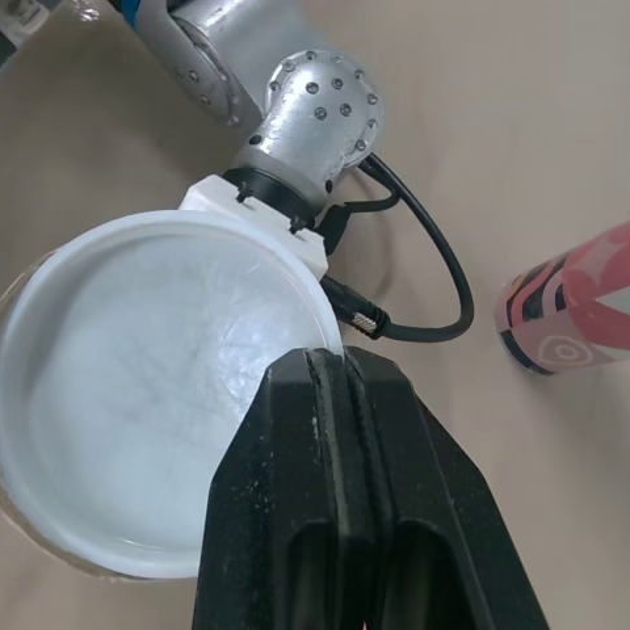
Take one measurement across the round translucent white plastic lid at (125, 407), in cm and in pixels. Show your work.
Physical size ≈ 7.2 cm
Edge pixels: (42, 535), (246, 221)
Apparent size = √((246 − 42)² + (535 − 221)²) = 374 px
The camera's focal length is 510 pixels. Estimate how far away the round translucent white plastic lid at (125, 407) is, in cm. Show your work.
Distance = focal length × physical size / apparent size = 510 × 7.2 / 374 = 9.8 cm
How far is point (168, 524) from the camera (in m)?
0.099
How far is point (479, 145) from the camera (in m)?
0.339
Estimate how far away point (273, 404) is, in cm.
7.2
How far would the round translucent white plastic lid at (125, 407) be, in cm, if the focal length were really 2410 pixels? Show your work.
Distance = focal length × physical size / apparent size = 2410 × 7.2 / 374 = 46.4 cm
